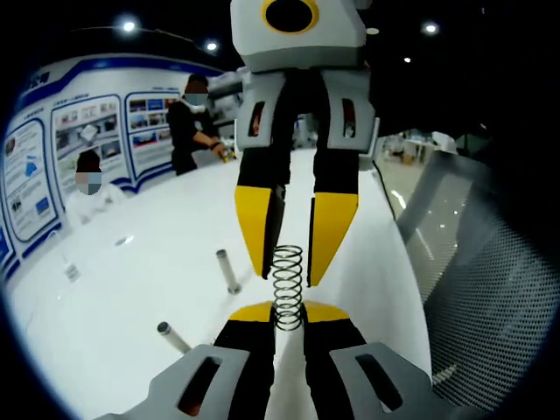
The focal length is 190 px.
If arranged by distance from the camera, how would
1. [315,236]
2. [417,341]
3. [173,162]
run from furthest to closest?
[173,162]
[417,341]
[315,236]

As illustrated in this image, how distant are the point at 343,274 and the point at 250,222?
172 mm

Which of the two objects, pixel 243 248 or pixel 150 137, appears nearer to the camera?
pixel 243 248

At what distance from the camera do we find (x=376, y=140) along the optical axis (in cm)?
8.2

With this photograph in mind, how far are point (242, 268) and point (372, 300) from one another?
0.172 metres

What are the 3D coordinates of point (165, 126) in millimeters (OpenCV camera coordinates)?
(-1577, -1184, 1903)

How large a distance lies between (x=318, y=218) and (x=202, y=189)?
2.297 ft

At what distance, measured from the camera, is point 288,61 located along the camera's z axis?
3.31 inches

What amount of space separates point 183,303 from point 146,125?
2441 mm

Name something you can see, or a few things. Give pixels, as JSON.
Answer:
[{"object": "spring", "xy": [287, 282]}]

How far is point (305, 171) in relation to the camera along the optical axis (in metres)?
0.738

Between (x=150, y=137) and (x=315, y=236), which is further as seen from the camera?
(x=150, y=137)

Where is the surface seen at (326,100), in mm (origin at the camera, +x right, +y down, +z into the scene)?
(24, -64, 87)

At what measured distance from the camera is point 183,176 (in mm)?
1087

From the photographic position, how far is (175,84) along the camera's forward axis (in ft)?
5.972

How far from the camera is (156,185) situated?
192.7cm

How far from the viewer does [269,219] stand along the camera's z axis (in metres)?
0.090

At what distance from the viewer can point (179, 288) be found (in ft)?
0.687
